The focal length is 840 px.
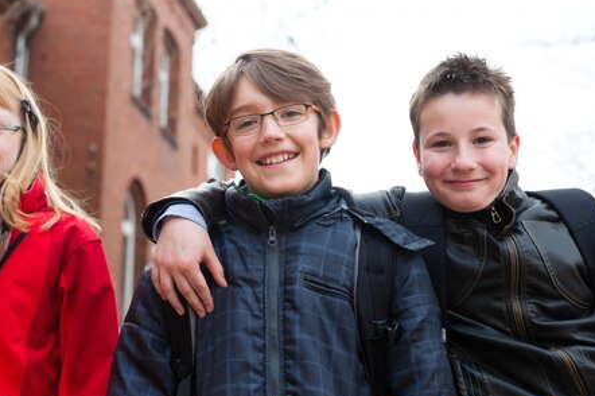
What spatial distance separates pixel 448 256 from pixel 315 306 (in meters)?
0.48

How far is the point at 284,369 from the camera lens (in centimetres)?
212

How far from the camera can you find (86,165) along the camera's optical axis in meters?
14.5

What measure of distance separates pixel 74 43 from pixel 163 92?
13.1 ft

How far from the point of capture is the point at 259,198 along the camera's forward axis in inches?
93.5

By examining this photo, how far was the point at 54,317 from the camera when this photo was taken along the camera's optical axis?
2.57m

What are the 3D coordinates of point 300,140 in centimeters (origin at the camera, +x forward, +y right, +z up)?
(240, 1, 16)

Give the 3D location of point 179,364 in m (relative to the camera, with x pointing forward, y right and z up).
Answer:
(2.24, -0.31, -0.44)

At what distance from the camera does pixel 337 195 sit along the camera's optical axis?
2.46 meters

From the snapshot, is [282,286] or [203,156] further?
[203,156]

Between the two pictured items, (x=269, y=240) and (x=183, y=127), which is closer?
(x=269, y=240)

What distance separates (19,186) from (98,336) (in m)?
0.54

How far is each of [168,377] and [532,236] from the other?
1103 millimetres

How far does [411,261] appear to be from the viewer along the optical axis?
7.54 ft

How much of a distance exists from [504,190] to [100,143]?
41.7 feet

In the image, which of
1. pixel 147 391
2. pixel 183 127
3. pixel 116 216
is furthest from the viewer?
pixel 183 127

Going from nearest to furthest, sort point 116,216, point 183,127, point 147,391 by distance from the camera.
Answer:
point 147,391 → point 116,216 → point 183,127

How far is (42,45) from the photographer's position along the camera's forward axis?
49.4ft

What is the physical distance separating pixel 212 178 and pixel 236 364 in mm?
797

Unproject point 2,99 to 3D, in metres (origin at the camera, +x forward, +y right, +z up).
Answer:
(2.71, -0.95, 0.32)

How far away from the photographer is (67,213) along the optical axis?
2.72 metres

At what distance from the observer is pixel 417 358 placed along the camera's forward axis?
217 centimetres
